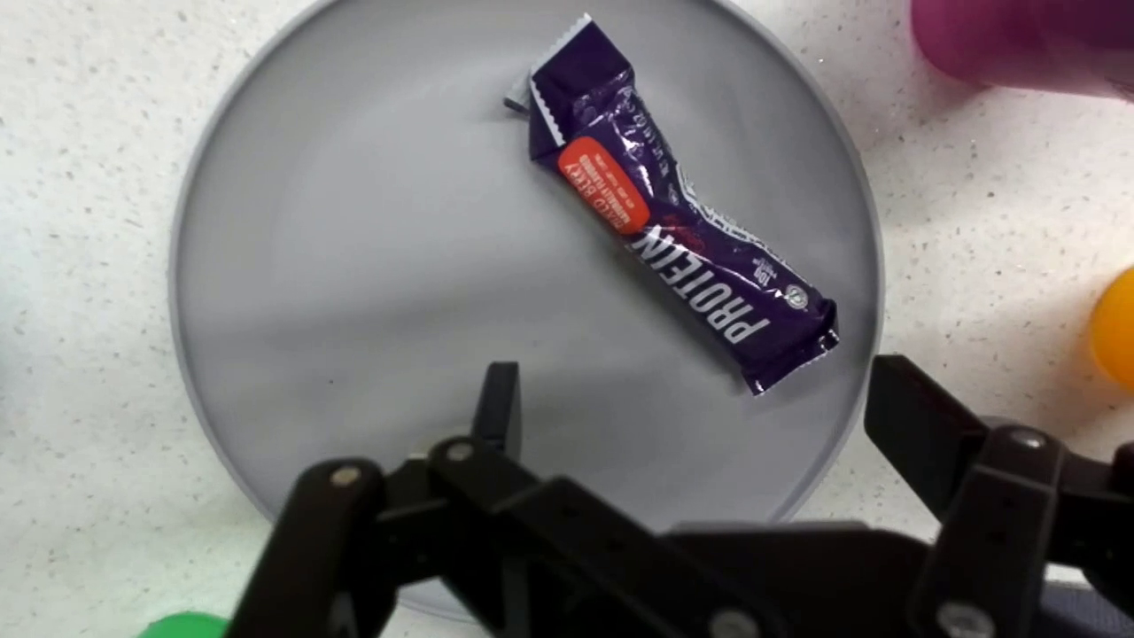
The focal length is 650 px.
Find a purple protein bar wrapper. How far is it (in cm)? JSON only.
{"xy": [683, 231], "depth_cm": 22.1}
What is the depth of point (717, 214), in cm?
23.6
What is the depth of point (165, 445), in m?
0.27
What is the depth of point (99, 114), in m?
0.23
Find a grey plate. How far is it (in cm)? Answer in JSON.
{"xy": [354, 291], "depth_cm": 25.1}
